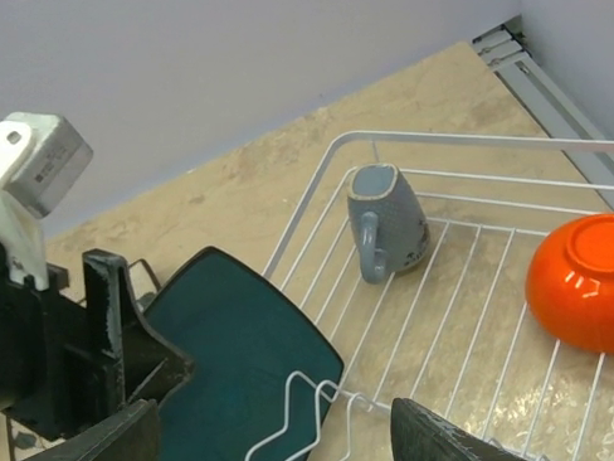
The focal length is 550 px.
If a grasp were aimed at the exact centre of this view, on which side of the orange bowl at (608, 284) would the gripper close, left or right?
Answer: Left
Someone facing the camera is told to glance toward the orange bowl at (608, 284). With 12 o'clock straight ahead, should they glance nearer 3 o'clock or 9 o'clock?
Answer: 9 o'clock
